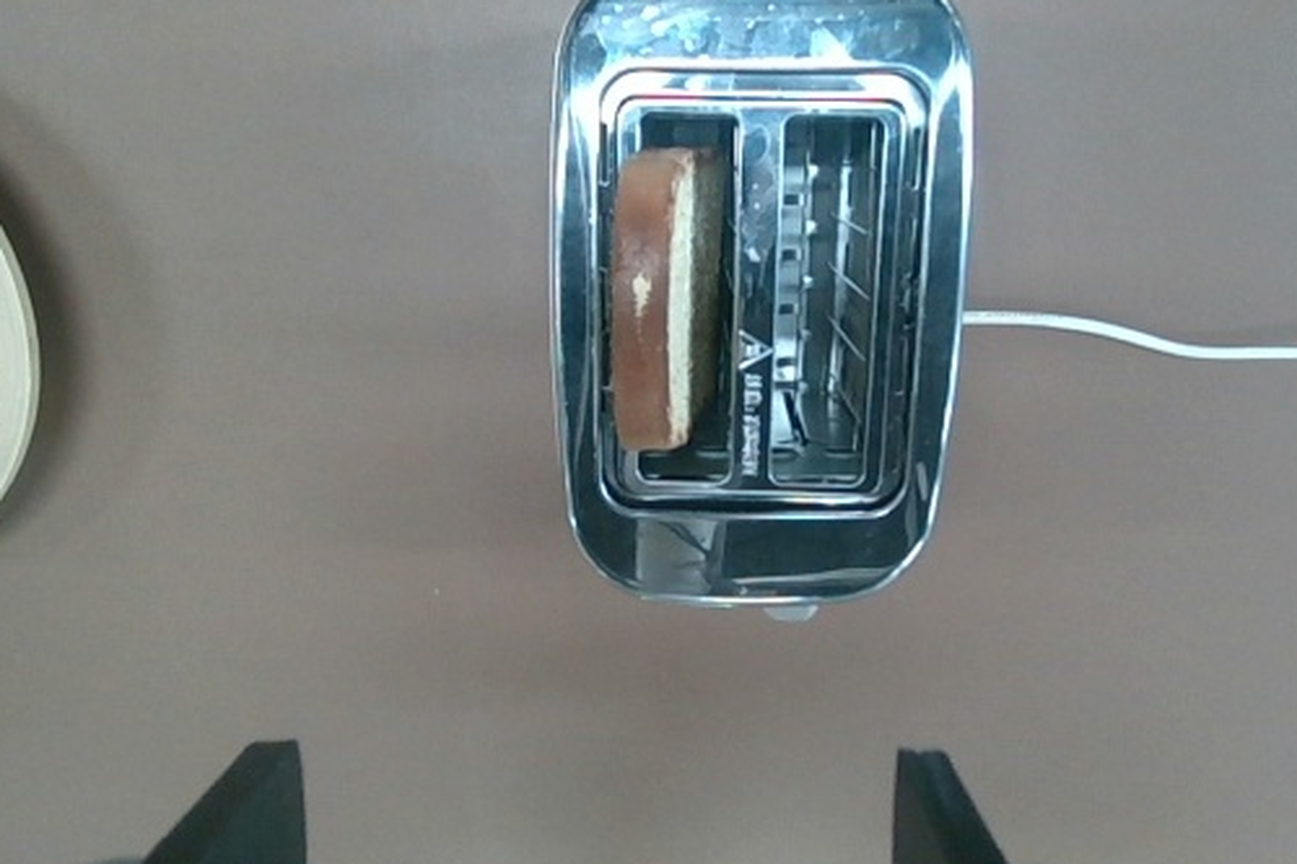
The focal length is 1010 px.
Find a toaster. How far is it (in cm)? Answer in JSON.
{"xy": [761, 37], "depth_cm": 34.9}
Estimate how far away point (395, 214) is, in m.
0.550
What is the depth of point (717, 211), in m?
0.381
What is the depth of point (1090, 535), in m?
0.588
